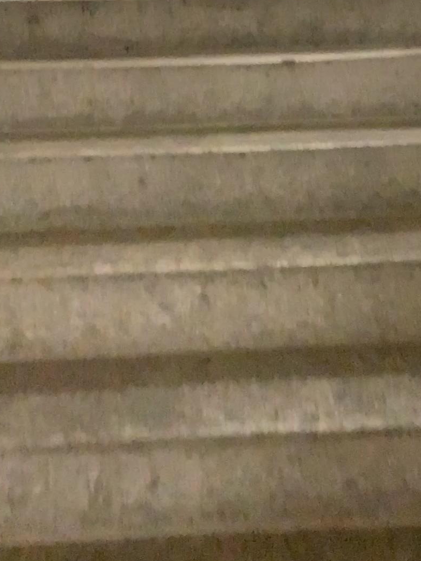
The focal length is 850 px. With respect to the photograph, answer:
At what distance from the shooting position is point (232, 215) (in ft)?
5.94

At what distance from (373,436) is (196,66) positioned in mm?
1046

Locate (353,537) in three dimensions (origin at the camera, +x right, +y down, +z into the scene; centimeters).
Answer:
(21, 37, 127)

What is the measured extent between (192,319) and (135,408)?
25 centimetres

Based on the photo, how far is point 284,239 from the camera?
162 centimetres

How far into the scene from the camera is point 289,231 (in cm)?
175

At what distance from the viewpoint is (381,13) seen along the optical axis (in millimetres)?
2112

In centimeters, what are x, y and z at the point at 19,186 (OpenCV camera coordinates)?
(-41, -20, 183)

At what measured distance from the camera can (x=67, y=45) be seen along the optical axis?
2184 millimetres

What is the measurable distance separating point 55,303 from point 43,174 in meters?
0.40

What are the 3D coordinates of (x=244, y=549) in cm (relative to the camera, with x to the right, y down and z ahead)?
(5, 37, 123)

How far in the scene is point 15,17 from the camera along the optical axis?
2322 mm

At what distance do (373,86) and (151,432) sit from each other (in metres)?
1.04

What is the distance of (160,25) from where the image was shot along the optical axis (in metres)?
2.13

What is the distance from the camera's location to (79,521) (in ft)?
4.49

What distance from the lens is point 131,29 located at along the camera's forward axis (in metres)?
2.15
